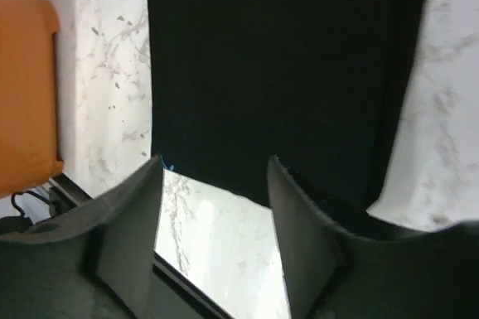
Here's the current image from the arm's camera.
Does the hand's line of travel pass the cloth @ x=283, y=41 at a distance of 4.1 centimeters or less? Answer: no
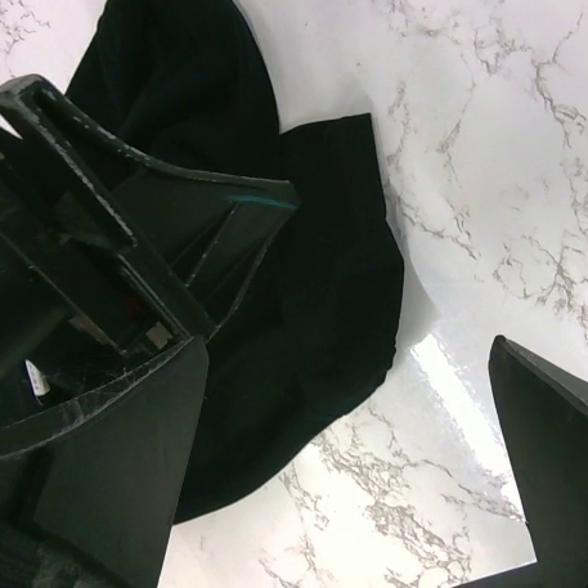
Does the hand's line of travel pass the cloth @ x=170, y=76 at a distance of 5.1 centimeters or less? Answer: no
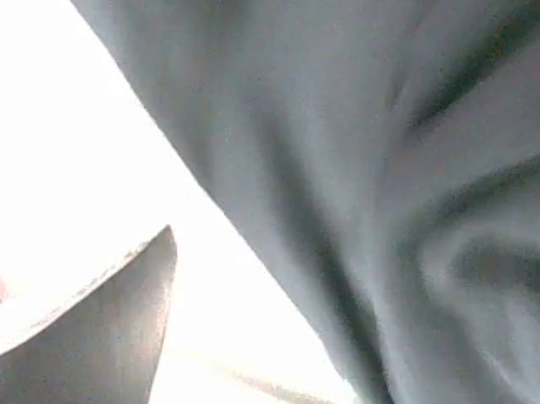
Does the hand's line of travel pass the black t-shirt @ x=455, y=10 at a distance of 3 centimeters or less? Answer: no
